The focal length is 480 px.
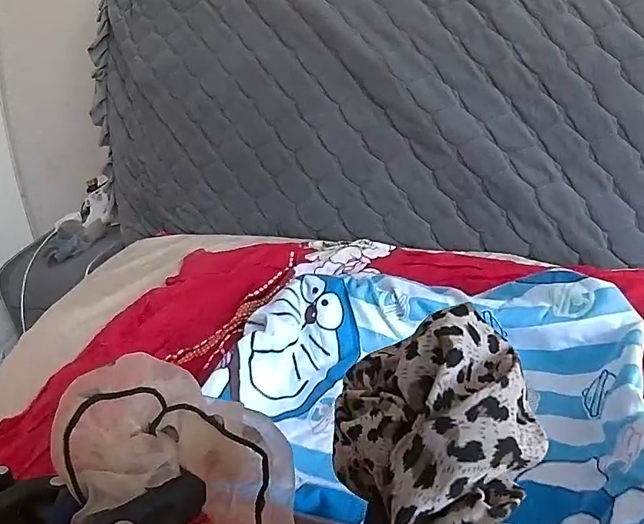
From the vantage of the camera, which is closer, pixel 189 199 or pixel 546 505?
pixel 546 505

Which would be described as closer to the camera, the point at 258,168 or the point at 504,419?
the point at 504,419

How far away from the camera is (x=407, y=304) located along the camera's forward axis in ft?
1.329

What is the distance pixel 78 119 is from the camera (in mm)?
1204

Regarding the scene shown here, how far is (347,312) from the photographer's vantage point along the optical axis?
42.8 cm

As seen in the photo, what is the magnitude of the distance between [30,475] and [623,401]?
465 mm

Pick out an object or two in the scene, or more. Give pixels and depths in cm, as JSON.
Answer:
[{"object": "leopard-print scrunchie", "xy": [439, 425], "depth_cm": 8.8}, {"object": "grey quilted headboard", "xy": [551, 94], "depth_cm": 51.3}]

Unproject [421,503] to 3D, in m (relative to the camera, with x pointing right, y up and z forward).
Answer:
(0.018, -0.045, 0.080)

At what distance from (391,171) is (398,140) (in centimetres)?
4.3

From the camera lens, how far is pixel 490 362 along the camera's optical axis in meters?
0.099

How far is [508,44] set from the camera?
519 mm

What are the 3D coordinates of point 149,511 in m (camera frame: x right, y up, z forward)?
(-0.057, -0.071, 0.124)

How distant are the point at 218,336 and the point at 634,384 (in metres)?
0.376

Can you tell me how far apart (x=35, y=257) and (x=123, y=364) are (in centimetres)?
103.7

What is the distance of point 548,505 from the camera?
230 mm

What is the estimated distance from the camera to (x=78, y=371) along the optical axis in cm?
42.6

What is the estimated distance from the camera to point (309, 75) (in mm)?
636

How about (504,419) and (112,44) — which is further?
(112,44)
